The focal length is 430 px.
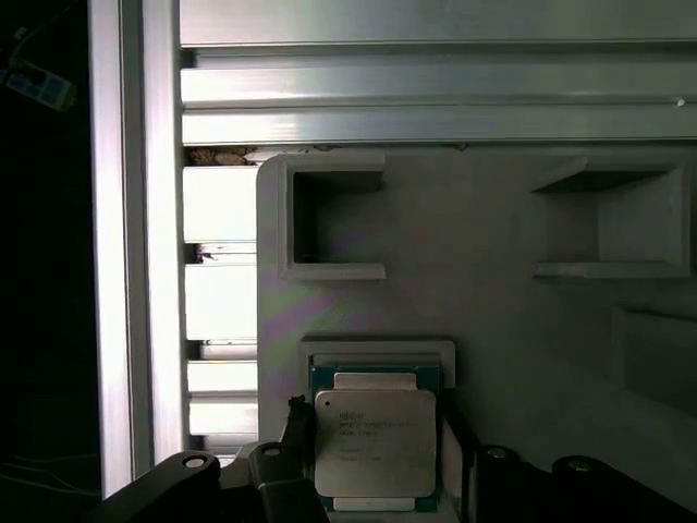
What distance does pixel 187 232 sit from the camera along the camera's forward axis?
0.176 meters

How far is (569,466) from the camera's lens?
9.6cm

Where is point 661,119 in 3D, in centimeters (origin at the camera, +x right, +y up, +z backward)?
(12.9, 6.1, -17.4)

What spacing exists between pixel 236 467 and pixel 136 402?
0.090 m

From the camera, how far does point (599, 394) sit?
17.0 cm

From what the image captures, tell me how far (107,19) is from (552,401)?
23.6 centimetres

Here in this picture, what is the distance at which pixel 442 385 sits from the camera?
6.35 inches

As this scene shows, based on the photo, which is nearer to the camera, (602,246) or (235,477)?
(235,477)

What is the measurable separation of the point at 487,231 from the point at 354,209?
2.07 inches

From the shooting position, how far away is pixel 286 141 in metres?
0.176

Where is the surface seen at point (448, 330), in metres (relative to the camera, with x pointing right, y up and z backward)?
(0.040, -0.024, -0.169)

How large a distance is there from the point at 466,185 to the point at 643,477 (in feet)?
0.449

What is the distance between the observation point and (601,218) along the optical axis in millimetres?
166

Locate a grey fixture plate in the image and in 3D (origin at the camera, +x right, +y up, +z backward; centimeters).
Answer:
[489, 306], at (5.6, -1.4, -16.9)

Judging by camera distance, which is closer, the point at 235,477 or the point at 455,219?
the point at 235,477

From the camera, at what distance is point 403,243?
169 mm

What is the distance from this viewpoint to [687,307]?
170mm
